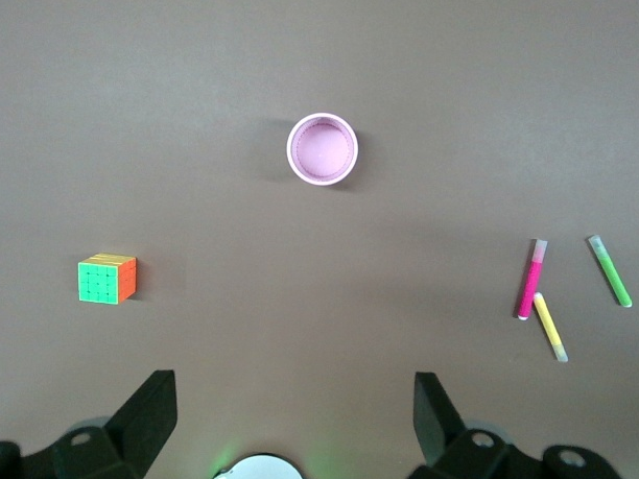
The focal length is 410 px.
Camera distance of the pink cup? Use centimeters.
60.1 centimetres
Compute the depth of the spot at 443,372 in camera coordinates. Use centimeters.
67.6 centimetres
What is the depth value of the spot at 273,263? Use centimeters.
64.3 centimetres
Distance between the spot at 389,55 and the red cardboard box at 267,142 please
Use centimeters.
The camera can't see the red cardboard box from here.
